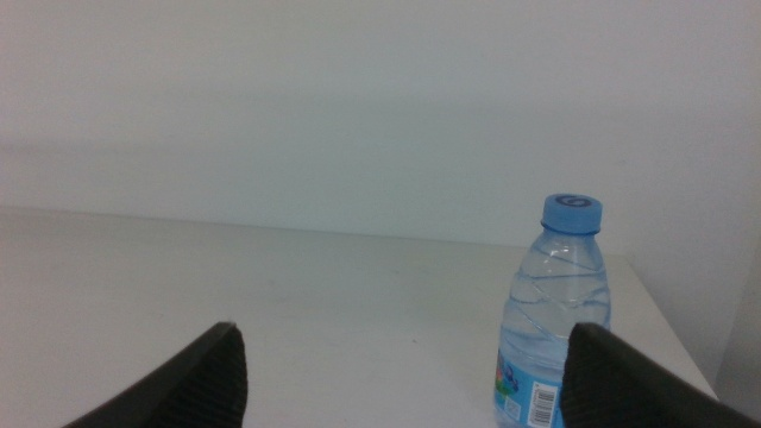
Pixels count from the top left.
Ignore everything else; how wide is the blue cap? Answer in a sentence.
The width of the blue cap is 3 cm.
